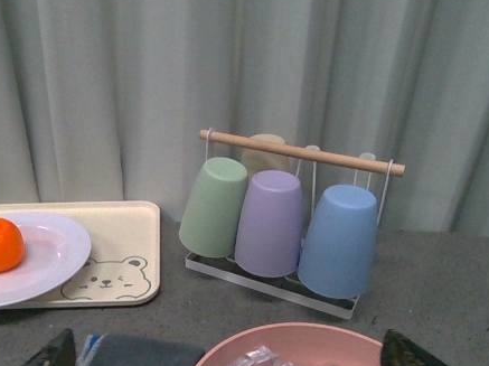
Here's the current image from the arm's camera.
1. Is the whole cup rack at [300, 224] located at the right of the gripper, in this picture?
yes
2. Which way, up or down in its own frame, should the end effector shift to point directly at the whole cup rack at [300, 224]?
down
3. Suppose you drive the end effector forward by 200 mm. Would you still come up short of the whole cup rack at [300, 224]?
yes
